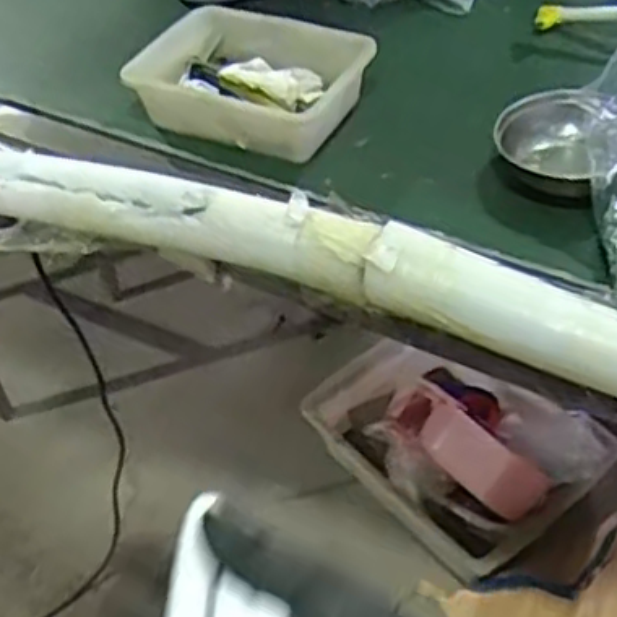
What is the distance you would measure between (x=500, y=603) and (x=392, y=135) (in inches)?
32.10

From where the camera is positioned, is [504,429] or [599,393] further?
[504,429]

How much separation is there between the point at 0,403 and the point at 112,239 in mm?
1037

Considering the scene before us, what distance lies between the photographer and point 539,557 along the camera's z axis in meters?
1.600

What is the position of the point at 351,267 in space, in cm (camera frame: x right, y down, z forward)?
(4.0, -3.9, 88.2)

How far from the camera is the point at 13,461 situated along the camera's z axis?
1843mm

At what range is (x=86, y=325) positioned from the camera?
7.008 ft

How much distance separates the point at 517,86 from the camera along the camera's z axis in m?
1.204

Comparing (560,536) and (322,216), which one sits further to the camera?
(560,536)

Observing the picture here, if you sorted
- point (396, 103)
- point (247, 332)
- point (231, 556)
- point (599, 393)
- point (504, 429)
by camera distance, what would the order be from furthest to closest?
point (247, 332) → point (504, 429) → point (396, 103) → point (599, 393) → point (231, 556)

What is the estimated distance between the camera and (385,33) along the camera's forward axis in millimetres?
1137

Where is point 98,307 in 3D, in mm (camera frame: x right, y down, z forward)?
(-467, -3, 2141)

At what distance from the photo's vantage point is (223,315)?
6.652 ft

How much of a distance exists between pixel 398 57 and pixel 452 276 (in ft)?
1.297

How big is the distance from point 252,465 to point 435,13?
0.925 meters

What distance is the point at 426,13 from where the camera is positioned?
120.2 centimetres

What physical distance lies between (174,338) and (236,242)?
48.02 inches

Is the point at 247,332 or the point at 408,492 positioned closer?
the point at 408,492

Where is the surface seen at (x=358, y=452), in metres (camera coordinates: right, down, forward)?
(0.087, 0.251, 1.669)

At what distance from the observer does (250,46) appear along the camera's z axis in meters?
1.082

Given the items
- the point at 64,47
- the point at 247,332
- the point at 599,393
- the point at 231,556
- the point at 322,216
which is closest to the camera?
the point at 231,556

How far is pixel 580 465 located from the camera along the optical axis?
1628 millimetres

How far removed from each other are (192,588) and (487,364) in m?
0.525
